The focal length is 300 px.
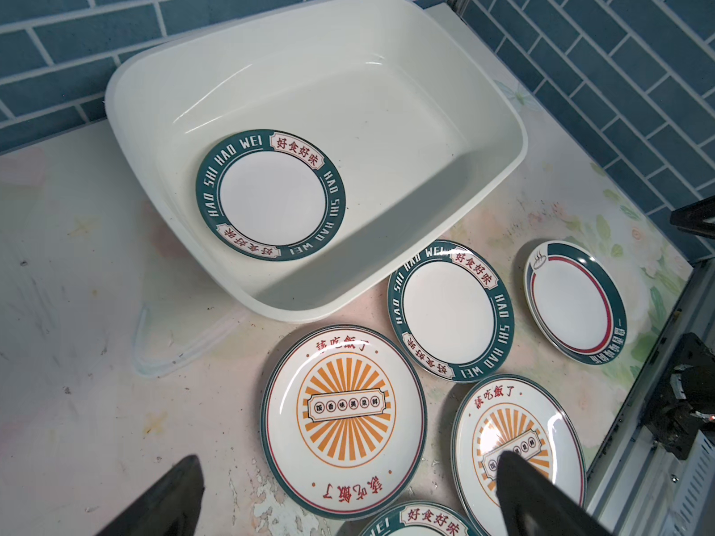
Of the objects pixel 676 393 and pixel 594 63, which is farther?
pixel 594 63

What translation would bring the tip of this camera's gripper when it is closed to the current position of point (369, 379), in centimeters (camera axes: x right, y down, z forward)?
(1.6, 6.6, 24.9)

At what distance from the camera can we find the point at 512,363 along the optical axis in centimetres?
40.7

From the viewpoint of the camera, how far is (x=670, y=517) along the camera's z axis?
383 mm

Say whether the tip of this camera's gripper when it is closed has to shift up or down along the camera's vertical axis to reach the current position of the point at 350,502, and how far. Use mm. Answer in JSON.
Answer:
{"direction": "down", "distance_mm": 165}

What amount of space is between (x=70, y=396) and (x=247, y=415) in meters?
0.162

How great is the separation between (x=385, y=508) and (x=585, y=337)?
1.218ft

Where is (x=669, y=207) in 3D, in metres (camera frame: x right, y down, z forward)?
(0.618, -0.110, 0.619)

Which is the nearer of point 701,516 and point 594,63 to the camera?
point 701,516

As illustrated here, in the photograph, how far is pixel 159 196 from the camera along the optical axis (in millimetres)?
267

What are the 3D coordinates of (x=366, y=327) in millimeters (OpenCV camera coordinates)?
(10, 67, 351)

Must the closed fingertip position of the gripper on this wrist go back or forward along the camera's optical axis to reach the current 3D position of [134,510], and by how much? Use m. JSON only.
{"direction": "back", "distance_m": 0.030}

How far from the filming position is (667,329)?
1.676ft

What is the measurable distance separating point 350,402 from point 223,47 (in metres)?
0.411

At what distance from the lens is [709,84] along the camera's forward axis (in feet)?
1.694

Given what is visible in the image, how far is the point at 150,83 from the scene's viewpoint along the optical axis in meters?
0.322

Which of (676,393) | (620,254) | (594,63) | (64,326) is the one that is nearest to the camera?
(64,326)

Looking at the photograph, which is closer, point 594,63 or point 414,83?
point 414,83

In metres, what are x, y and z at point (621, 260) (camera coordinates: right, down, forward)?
(0.459, -0.011, 0.535)

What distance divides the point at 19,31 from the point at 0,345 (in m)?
0.280

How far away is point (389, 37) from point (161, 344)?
51.8 cm

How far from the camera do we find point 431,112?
516mm

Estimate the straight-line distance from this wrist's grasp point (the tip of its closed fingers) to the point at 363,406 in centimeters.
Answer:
25.5

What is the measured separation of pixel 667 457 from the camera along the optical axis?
416 millimetres

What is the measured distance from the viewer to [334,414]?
320 mm

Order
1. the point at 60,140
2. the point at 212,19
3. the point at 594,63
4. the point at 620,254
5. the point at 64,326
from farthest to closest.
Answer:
the point at 594,63 → the point at 620,254 → the point at 212,19 → the point at 60,140 → the point at 64,326

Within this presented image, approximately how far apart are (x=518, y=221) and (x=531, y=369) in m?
0.220
